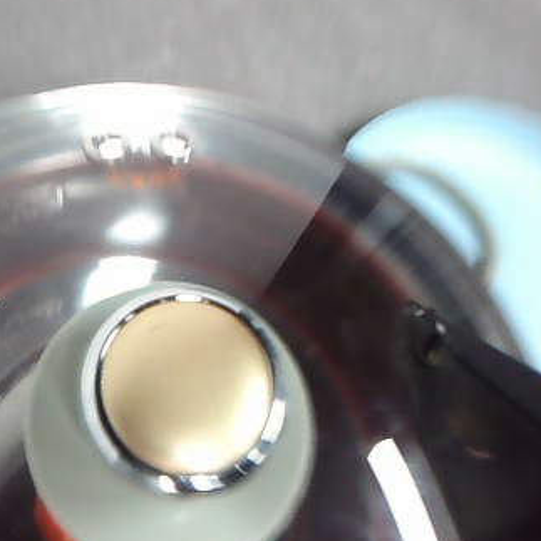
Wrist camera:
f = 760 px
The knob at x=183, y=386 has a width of 1.5 inches.
